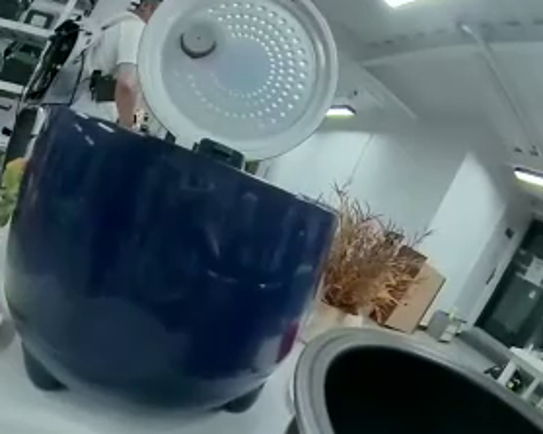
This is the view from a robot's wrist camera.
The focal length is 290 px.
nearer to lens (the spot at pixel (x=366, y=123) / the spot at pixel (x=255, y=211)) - The spot at pixel (x=255, y=211).
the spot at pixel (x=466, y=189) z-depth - 3.16 m.
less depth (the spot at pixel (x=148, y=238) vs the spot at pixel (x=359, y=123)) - The spot at pixel (x=148, y=238).
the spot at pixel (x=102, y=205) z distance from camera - 0.17 m.
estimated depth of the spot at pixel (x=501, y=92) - 2.42 m.
